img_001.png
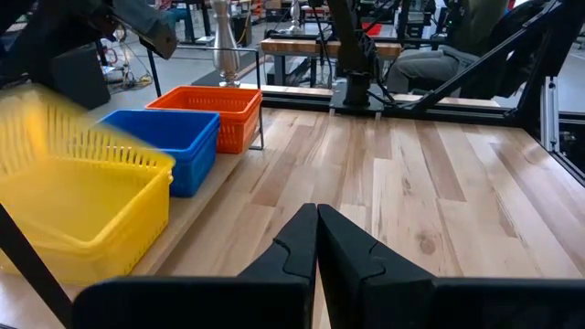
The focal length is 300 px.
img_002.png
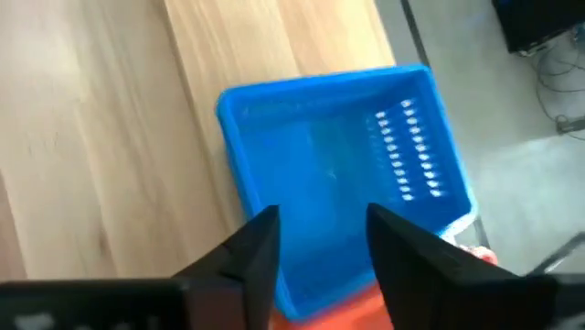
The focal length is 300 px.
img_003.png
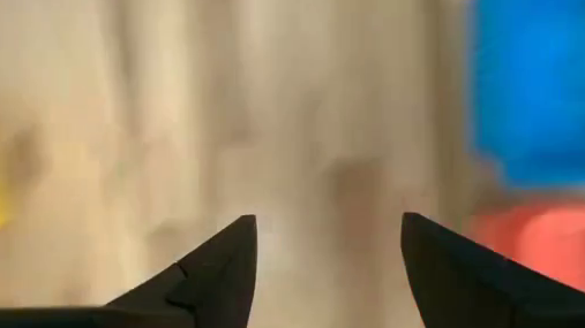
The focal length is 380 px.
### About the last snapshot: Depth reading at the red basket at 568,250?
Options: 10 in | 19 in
10 in

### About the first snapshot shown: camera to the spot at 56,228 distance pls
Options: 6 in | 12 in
12 in

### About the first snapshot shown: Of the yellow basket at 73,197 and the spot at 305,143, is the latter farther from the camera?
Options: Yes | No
Yes

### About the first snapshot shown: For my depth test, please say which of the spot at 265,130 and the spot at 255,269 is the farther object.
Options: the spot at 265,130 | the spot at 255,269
the spot at 265,130

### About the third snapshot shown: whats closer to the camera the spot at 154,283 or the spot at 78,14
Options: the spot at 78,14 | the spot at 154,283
the spot at 154,283

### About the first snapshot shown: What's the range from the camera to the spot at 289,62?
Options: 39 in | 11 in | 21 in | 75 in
75 in

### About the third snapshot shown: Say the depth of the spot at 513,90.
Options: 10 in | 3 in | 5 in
10 in

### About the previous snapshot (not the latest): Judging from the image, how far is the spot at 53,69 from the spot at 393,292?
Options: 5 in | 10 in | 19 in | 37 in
10 in

